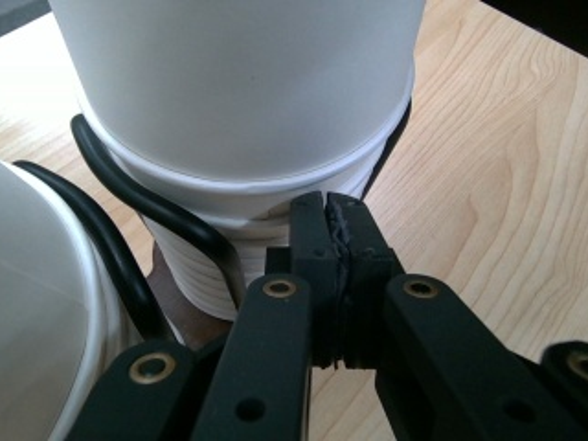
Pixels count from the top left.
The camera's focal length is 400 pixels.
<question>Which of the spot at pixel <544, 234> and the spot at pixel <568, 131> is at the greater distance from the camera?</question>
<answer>The farther one is the spot at pixel <568, 131>.</answer>
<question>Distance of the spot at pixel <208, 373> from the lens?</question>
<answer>About 66 mm.</answer>
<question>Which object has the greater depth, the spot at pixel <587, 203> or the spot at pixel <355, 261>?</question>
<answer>The spot at pixel <587, 203> is further away.</answer>
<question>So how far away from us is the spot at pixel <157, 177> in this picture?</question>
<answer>The spot at pixel <157, 177> sits about 99 mm away.</answer>
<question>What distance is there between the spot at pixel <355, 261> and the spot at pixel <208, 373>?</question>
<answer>That's roughly 35 mm.</answer>
